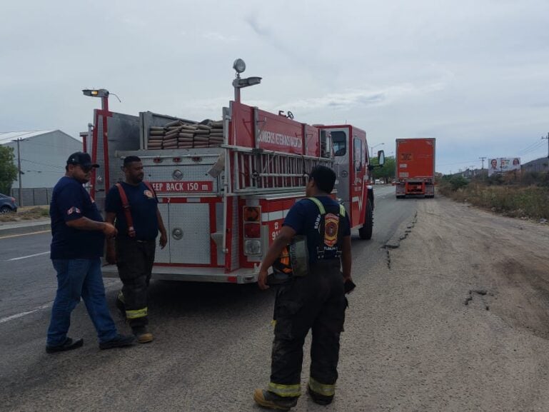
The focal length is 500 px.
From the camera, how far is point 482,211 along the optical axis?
21.6m

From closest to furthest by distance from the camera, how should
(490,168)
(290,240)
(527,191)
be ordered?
(290,240) → (527,191) → (490,168)

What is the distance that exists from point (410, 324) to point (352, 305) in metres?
0.99

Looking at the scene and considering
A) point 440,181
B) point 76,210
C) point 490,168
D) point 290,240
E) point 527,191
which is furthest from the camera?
point 490,168

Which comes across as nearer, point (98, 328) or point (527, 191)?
point (98, 328)

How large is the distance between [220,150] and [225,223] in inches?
34.3

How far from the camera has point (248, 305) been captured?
629 centimetres

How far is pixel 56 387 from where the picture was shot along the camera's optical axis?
3.98m

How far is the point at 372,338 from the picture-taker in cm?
498

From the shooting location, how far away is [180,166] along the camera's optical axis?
609 cm

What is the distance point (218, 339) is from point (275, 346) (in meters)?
1.70

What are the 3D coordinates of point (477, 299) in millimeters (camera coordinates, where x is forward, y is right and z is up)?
(6350, 2613, -1206)

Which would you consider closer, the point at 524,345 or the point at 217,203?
the point at 524,345

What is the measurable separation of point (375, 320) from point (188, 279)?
2.18 m

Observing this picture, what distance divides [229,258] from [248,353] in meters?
1.37

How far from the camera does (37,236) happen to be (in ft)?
50.9

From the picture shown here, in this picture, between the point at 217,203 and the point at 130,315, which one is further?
the point at 217,203

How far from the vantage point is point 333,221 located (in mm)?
3519

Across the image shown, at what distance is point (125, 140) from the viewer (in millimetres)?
6509

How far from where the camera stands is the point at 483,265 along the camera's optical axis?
851 centimetres

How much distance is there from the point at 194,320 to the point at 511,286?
442 cm

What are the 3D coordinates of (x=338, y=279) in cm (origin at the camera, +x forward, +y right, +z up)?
(354, 45, -52)

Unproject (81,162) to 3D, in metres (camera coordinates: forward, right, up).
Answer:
(4.65, -1.73, 0.39)
